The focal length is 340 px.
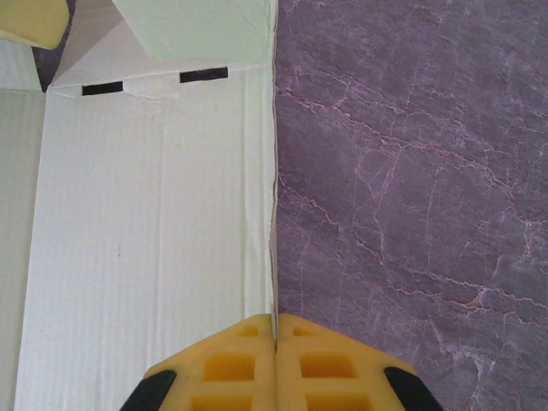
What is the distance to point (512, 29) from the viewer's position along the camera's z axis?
19.6 centimetres

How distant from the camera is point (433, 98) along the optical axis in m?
0.179

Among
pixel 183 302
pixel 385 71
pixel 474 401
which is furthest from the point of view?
pixel 385 71

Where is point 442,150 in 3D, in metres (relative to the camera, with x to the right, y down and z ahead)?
(0.087, -0.028, 0.173)

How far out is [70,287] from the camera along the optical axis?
0.408 feet

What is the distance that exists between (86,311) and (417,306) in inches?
5.44

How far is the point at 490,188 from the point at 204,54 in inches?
6.05

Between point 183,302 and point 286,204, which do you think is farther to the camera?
point 286,204

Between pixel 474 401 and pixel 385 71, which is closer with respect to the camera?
pixel 474 401

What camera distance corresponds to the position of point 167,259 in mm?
125

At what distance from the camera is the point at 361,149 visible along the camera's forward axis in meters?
0.168

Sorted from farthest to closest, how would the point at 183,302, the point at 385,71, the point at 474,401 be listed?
1. the point at 385,71
2. the point at 474,401
3. the point at 183,302

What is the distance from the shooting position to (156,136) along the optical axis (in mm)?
133

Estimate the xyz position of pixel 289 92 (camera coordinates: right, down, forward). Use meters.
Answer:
(0.008, -0.057, 0.170)

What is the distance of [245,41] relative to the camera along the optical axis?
0.454 feet

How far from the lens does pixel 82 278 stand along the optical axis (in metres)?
0.125

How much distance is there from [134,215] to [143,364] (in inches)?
2.12

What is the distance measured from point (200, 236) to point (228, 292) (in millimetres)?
23

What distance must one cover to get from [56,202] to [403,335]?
0.156 meters

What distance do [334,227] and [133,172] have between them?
9.0cm

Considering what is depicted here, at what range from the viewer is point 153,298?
0.403ft

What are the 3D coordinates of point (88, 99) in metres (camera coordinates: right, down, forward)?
(-0.075, -0.043, 0.137)

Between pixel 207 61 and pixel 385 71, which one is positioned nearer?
pixel 207 61
